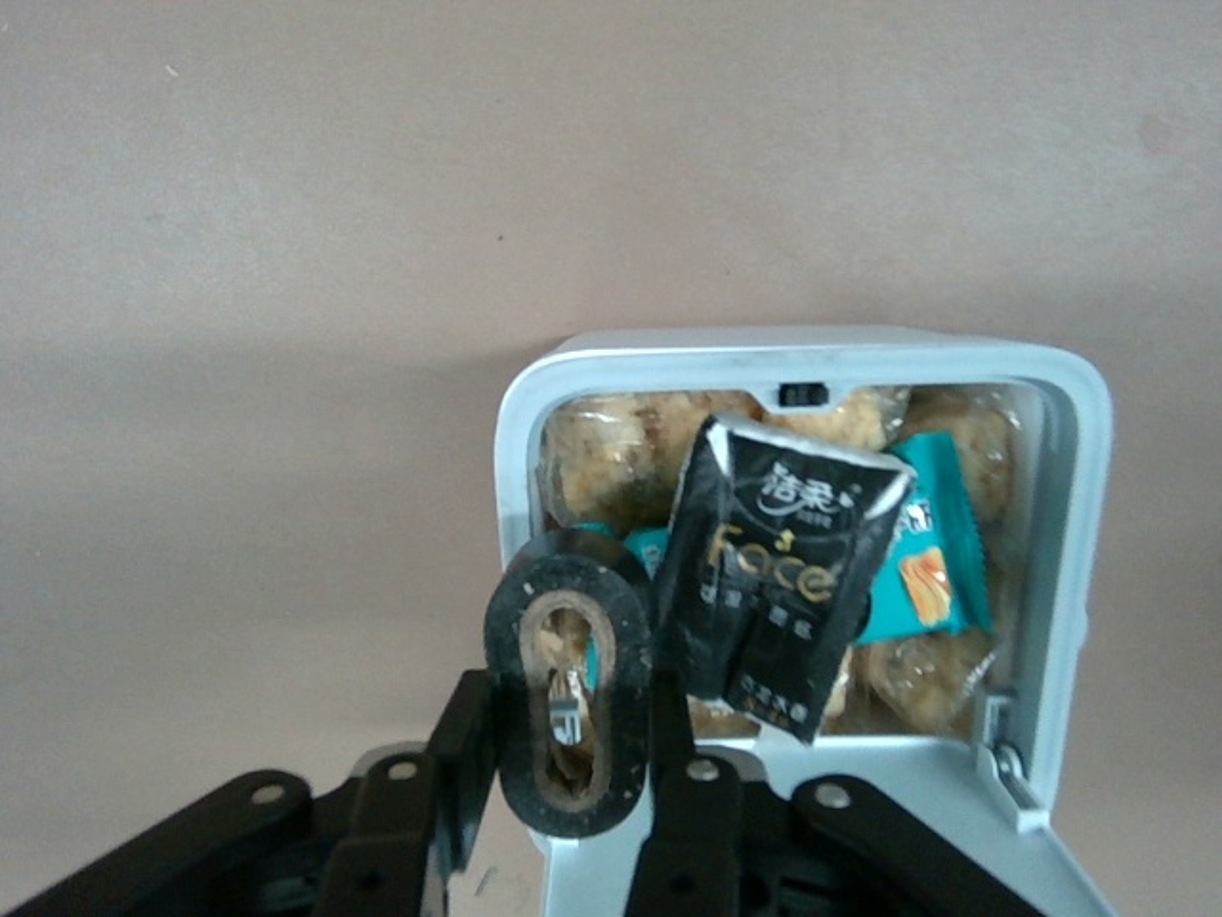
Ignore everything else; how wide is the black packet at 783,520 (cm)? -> 5.2 cm
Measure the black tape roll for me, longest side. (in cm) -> 6.2 cm
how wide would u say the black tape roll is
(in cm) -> 3.1 cm
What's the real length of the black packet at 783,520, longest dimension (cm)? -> 7.3 cm
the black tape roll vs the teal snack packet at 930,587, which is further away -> the teal snack packet
